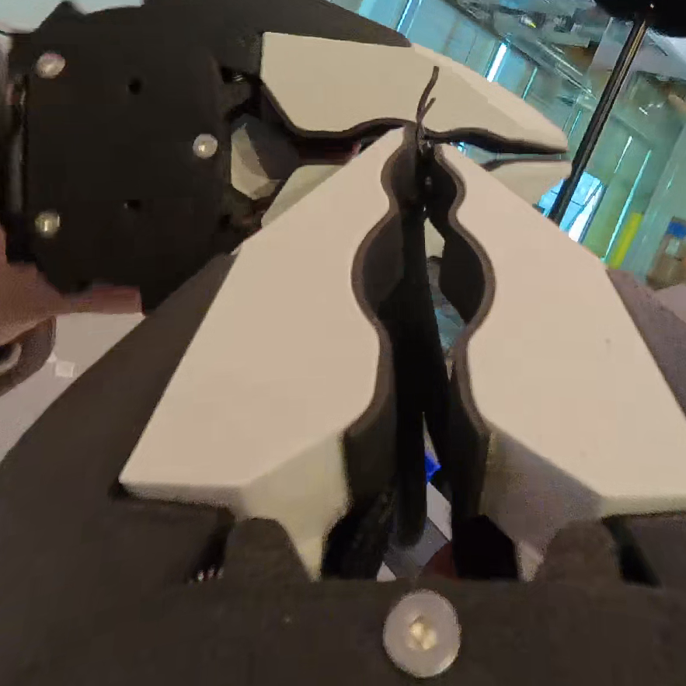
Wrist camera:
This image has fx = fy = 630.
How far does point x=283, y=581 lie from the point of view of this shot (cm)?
It's 6.0 centimetres away.
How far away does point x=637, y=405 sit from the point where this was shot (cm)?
Roughly 7.3 centimetres from the viewpoint.
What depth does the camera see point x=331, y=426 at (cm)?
7.5 centimetres.
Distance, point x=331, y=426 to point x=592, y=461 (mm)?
29 millimetres or so.
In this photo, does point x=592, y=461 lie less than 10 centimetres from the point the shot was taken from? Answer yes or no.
Yes.
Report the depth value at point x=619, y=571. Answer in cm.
Close to 6.1 centimetres.
